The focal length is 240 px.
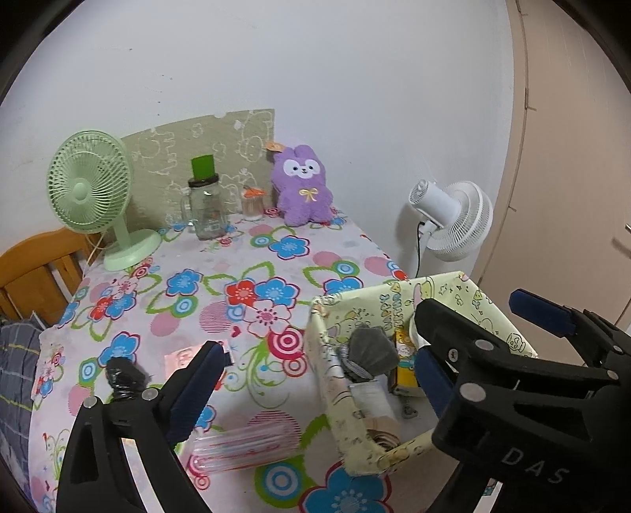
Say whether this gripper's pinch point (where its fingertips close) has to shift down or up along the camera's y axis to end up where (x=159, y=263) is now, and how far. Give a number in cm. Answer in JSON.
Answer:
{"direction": "up", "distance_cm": 6.0}

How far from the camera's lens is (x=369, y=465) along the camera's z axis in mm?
108

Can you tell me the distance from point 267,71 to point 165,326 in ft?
1.996

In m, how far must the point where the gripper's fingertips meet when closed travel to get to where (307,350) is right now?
0.136

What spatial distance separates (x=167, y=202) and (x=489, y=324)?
72.3 centimetres

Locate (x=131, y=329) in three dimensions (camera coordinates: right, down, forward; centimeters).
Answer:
(-29.2, 8.4, 29.0)

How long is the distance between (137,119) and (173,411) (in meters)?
0.673

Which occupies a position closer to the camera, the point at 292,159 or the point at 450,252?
the point at 292,159

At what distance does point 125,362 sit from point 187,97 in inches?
22.83

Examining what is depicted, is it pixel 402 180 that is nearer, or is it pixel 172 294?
pixel 172 294

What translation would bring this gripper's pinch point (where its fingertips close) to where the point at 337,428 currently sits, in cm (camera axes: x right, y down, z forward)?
(1.5, 8.2, 2.9)

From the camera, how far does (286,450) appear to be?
178 mm

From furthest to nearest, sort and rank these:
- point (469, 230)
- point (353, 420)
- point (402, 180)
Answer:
1. point (402, 180)
2. point (469, 230)
3. point (353, 420)

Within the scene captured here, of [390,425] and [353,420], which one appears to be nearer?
[353,420]

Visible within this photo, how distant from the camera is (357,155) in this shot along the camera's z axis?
0.656 m

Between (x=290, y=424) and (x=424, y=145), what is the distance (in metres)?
0.870

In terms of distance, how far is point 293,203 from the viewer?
537 mm

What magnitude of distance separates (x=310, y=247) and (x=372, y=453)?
0.408 m

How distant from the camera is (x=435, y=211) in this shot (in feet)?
2.142

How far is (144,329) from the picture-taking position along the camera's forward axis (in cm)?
29.4

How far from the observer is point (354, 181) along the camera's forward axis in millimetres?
706

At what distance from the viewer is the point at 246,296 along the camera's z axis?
1.194 ft

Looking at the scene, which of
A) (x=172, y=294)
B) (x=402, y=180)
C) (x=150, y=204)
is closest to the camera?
(x=172, y=294)

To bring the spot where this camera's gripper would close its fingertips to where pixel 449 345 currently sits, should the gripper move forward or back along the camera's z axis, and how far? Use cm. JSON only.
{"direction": "back", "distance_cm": 5.4}

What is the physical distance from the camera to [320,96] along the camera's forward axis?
519 millimetres

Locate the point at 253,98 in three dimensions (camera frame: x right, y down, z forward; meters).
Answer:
(-0.162, -0.441, 0.473)

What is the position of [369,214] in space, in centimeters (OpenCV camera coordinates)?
(17.3, -20.7, 79.3)
